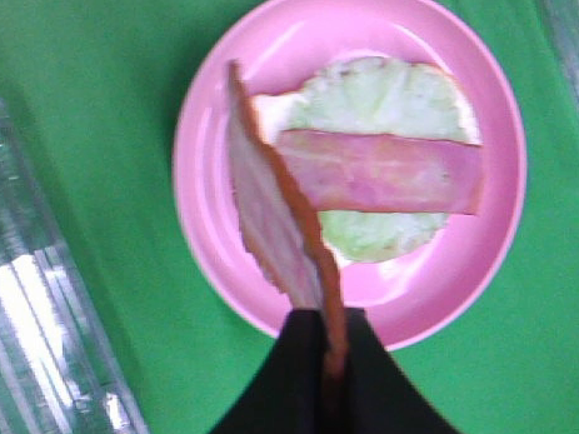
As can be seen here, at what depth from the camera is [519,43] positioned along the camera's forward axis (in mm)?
400

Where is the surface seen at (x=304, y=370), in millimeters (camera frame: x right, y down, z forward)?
(2, 23, 93)

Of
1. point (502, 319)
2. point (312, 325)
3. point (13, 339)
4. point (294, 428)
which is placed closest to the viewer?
point (294, 428)

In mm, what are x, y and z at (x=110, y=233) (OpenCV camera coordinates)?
(-94, 8, 334)

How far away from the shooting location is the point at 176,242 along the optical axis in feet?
1.127

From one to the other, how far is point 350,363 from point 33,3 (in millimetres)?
296

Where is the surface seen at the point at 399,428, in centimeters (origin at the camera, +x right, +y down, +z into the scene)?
(1.4, 2.6, 7.8)

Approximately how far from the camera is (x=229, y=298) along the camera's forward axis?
1.037ft

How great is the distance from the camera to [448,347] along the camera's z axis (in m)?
0.393

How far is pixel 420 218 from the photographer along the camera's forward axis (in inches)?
13.88

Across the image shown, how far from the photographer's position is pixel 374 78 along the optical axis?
343 mm

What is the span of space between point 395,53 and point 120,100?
16.2 cm

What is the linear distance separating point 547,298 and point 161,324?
253mm

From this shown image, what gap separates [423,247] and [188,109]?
0.163 meters

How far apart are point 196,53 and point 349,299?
0.164 meters

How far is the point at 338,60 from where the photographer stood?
0.358 metres

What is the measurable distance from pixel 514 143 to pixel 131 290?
0.238 metres

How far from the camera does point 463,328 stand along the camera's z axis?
1.297ft

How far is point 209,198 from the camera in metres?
0.334

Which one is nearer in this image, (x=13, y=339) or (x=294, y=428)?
(x=294, y=428)

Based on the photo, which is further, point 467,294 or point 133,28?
point 467,294

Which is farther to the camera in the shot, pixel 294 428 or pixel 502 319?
pixel 502 319

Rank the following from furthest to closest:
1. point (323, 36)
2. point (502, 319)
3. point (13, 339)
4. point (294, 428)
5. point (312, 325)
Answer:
point (502, 319)
point (323, 36)
point (13, 339)
point (312, 325)
point (294, 428)
